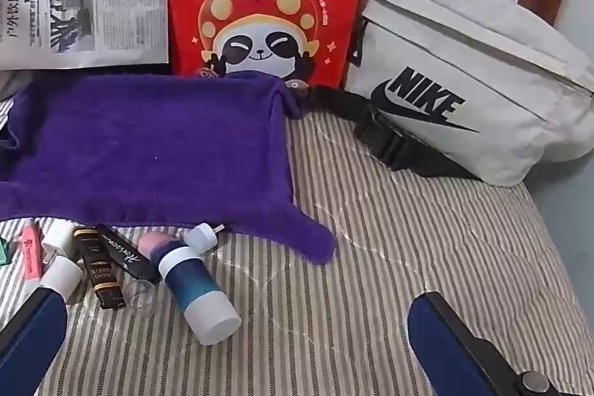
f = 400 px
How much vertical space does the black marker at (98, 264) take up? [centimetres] 2.6
